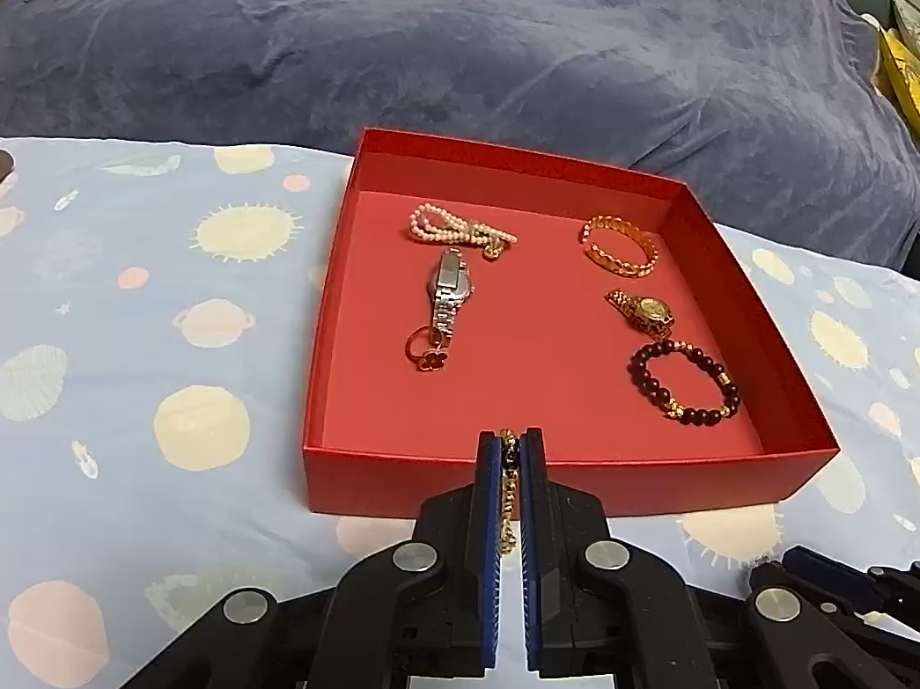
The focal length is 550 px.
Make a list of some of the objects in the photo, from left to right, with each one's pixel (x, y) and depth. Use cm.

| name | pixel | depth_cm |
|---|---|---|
| pearl bracelet | [429, 223] | 33.6 |
| silver wristwatch | [449, 285] | 29.7 |
| red box | [537, 341] | 30.2 |
| gold wristwatch | [651, 316] | 32.1 |
| dark beaded bracelet | [658, 395] | 28.7 |

